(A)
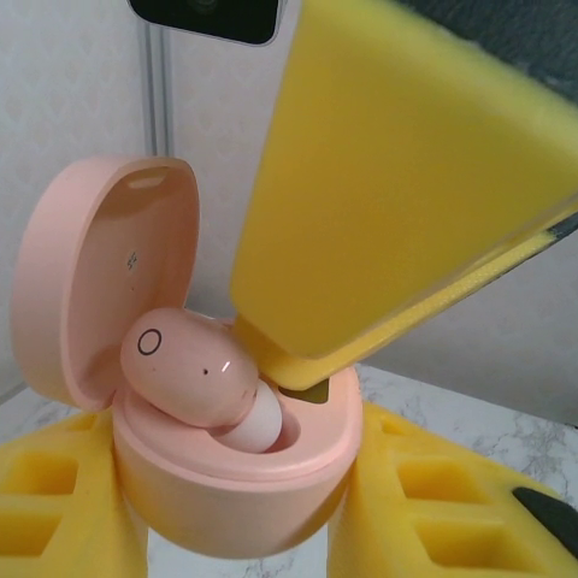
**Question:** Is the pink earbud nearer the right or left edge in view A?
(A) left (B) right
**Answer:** (A) left

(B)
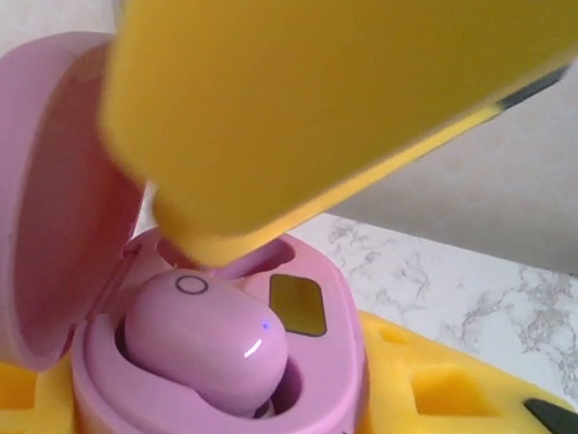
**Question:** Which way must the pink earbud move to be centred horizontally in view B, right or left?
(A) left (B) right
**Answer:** (B) right

